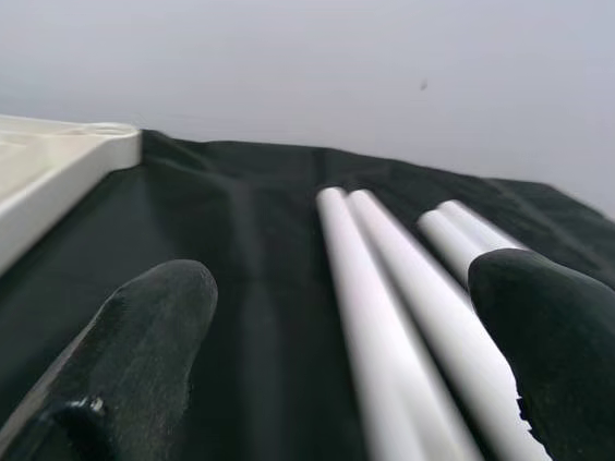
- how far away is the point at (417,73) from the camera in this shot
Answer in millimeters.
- 507 millimeters
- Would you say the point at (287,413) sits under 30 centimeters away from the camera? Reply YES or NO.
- YES
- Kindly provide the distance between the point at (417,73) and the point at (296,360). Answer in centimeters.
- 40.9 centimeters
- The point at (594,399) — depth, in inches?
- 2.5 inches
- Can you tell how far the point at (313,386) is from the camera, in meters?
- 0.189 meters
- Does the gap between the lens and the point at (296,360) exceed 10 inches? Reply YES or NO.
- NO
